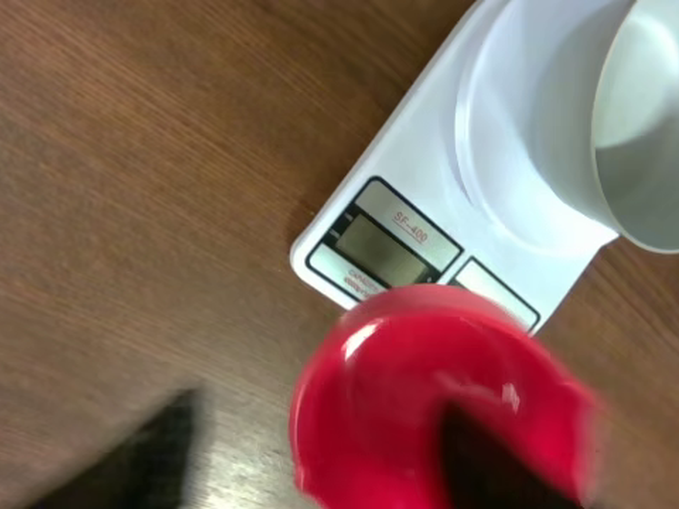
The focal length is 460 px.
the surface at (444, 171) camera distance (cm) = 22.8
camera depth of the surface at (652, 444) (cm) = 38.2
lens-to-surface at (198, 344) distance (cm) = 23.2
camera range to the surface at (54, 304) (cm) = 20.4
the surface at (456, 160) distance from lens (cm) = 22.7
